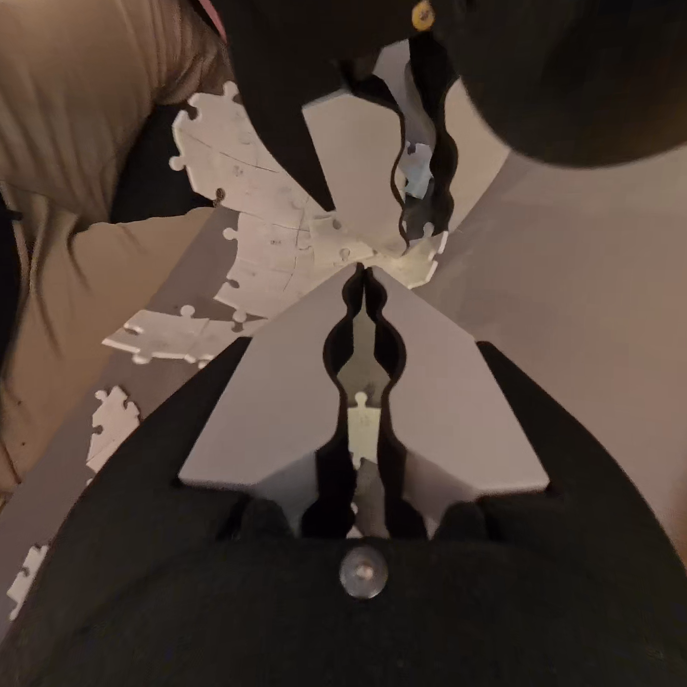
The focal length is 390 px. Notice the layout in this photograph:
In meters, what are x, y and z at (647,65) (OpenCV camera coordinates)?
(0.025, -0.023, 0.028)

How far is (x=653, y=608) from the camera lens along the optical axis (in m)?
0.05

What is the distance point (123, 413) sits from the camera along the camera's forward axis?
23.5 cm

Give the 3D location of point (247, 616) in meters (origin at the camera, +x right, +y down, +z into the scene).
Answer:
(-0.011, 0.031, 0.050)

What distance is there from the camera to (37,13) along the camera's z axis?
393mm

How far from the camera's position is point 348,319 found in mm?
105

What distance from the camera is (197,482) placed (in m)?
0.07

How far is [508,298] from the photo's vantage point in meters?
0.17

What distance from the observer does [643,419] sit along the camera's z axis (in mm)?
145

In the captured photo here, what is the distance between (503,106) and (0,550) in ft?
1.14

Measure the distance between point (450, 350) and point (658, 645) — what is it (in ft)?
0.19

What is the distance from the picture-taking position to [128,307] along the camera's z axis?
12.51 inches

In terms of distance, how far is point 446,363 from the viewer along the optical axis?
0.09 metres

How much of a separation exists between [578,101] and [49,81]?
56.0cm

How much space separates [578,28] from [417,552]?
0.06 meters

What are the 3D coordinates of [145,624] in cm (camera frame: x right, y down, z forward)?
(-2.2, 3.2, 5.0)
